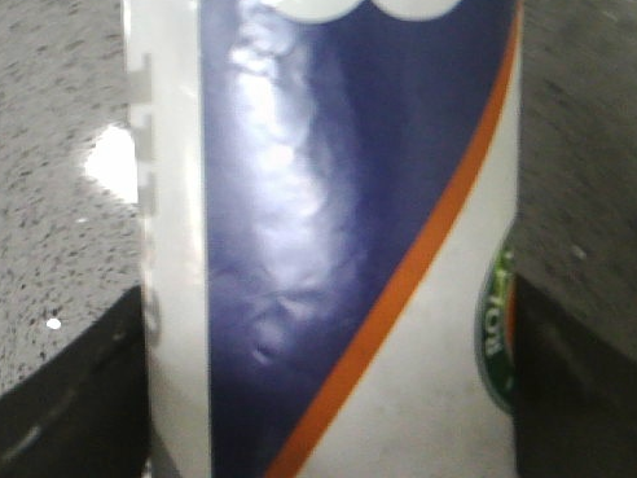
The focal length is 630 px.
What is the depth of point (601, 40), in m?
0.196
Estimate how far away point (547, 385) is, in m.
0.079
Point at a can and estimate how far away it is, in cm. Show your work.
Pixel: (330, 180)
Edges: (137, 167), (518, 167)
Size in the image = 518 - 137 = 381 px
Actual size ~ 5.3 cm
Depth = focal length * actual size / size in the image = 630 * 5.3 / 381 = 8.8 cm
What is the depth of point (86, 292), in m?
0.212
